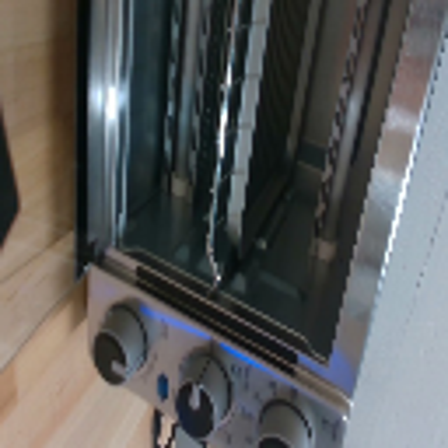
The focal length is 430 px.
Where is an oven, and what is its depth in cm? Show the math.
Location: (246, 166)
Opposite edges: (78, 224), (397, 224)
Span in pixels = 397 - 78 = 319 px
True span ≈ 21.3 cm
Depth = focal length · true span / span in pixels = 430 · 21.3 / 319 = 28.7 cm
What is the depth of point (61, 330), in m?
0.34
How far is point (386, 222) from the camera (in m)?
0.25
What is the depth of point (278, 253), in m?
0.36
